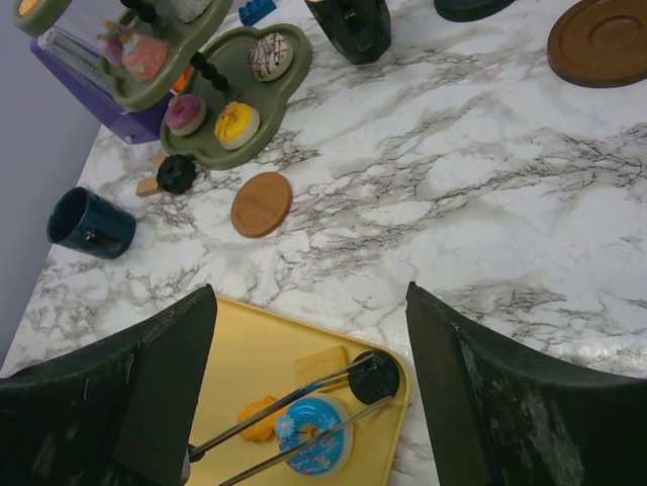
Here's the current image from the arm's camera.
Toward which side of the picture must the yellow plastic tray located at [257, 344] be pushed to come into line with the gripper? right
How must the yellow plastic tray located at [257, 344] translate in the camera frame (left/right, up/down, forward/back) to arrive where the blue doughnut located at [317, 412] is? right: 6.8 cm, down: 3.6 cm and back: 9.0 cm
